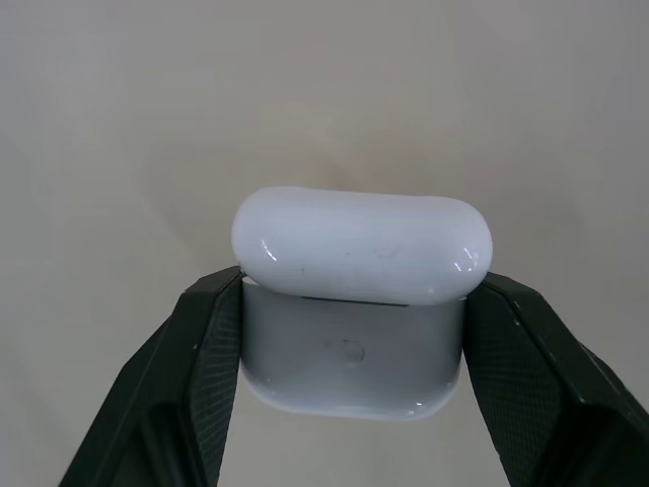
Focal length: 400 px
Input: What's the z-distance of the spot at (259, 270) from the camera? Use cm.
Output: 7.9 centimetres
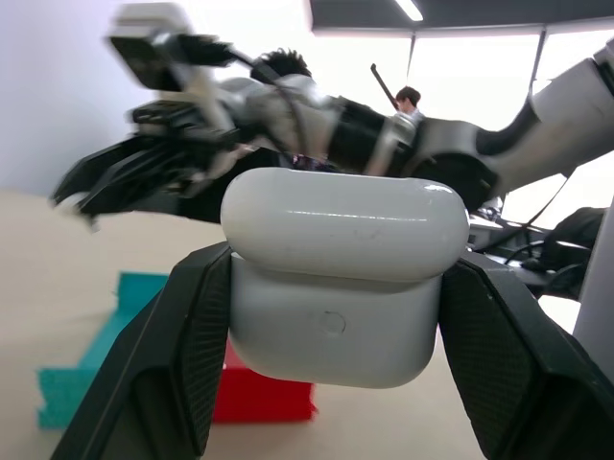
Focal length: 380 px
Input: What's the z-distance of the spot at (224, 228) from the camera? Use cm.
Output: 8.1 centimetres
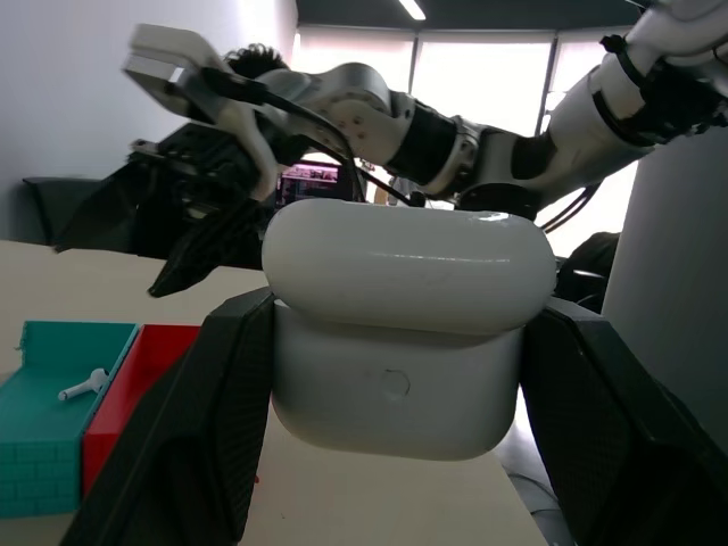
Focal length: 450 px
Input: What's the z-distance of the case at (403, 334) from the camera? Use cm.
Output: 8.3 centimetres
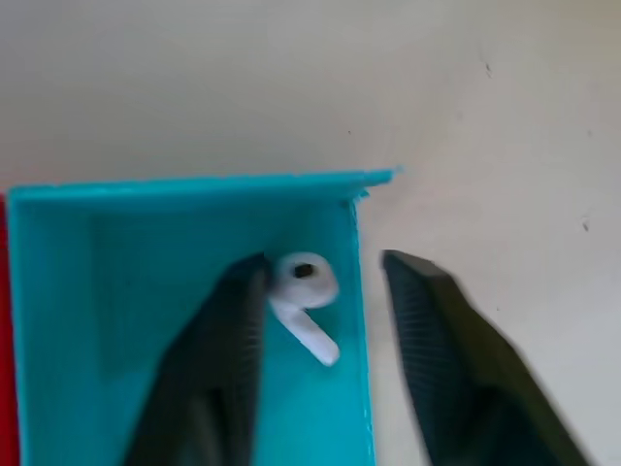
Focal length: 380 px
Input: What's the z-distance of the spot at (155, 40) from the camera? Use cm.
Output: 10.5 centimetres
